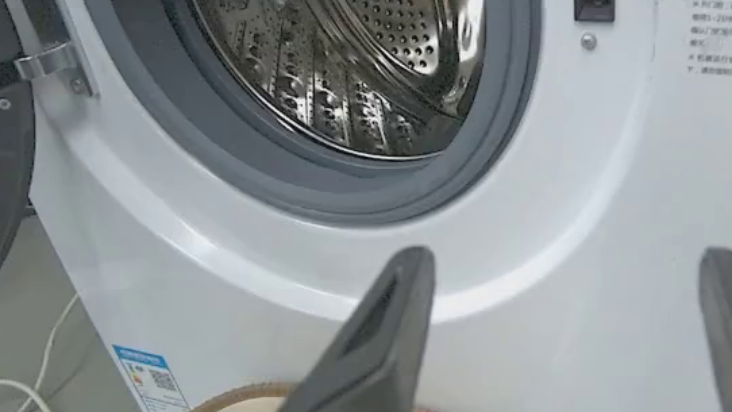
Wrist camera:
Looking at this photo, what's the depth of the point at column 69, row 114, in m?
0.602 m
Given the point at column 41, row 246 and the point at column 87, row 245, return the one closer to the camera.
the point at column 87, row 245
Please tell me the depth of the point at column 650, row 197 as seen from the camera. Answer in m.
0.357 m
